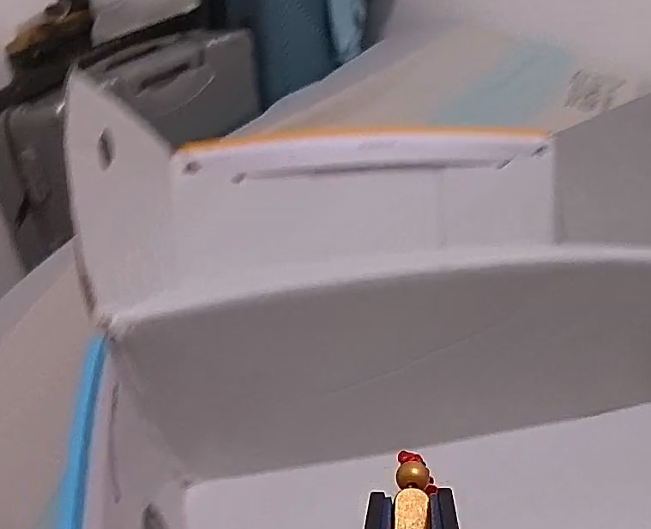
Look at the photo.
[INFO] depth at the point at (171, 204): 42.6 cm.
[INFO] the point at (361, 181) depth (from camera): 45.0 cm.
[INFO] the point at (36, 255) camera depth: 78.5 cm.
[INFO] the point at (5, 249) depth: 81.6 cm.
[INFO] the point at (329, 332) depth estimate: 23.3 cm.
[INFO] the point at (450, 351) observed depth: 24.8 cm.
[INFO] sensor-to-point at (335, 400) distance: 25.5 cm.
